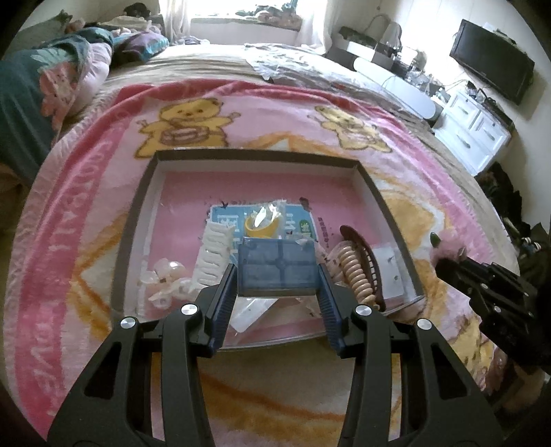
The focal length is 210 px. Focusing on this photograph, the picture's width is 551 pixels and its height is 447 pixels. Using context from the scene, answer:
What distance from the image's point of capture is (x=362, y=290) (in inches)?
7.01

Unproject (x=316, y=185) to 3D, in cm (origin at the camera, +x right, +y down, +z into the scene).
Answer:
(6.0, -5.0, 30.4)

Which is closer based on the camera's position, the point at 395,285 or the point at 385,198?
the point at 395,285

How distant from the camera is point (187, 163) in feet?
0.854

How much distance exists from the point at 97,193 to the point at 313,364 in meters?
0.341

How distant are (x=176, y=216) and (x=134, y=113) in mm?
322

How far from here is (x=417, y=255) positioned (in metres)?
0.264

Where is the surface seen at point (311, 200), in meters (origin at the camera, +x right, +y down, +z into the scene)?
(0.050, -0.025, 0.283)

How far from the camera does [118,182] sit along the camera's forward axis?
0.791 feet

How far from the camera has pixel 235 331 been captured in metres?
0.167

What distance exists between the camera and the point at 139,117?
0.344m

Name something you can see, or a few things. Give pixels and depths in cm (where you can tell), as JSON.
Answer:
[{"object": "white comb-like clip", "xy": [214, 253], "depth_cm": 17.2}, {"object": "pink bear blanket", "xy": [276, 113], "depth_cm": 42.4}, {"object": "white dresser", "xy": [472, 127]}, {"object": "TV", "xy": [492, 69]}, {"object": "small blue square box", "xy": [277, 266], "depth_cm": 10.4}, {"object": "shallow box", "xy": [372, 186], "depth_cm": 28.3}]

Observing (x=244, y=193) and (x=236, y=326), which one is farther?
(x=244, y=193)

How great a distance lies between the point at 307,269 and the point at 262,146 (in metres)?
0.280

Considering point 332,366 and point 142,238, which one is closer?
point 332,366

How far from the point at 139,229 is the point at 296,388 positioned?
0.218m

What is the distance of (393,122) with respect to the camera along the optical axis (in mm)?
587

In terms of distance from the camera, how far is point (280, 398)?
0.135 m
